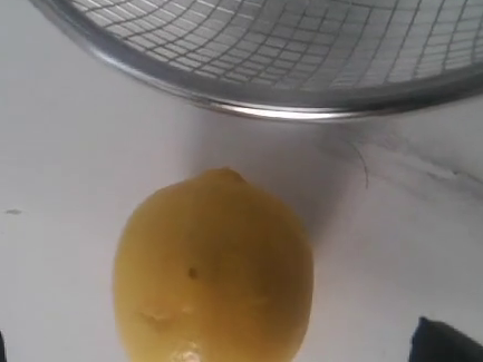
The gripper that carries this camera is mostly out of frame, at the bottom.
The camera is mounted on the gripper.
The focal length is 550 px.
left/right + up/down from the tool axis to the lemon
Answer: Right 1 millimetre; up 8 millimetres
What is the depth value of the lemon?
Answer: 134 millimetres
